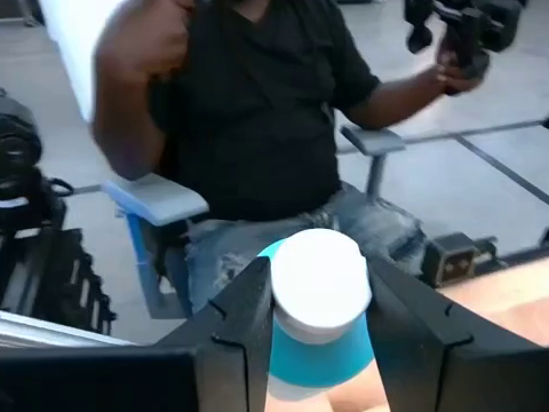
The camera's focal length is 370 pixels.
Farther one, point (124, 278) or the blue paint bottle seen at (312, 342)? Point (124, 278).
Range to the seated person seen at (245, 115) (inches)? A rough figure will do. 24 inches.
Give the depth of point (340, 365) relative to the camera. (Unit: inches) A rough figure will do. 4 inches.
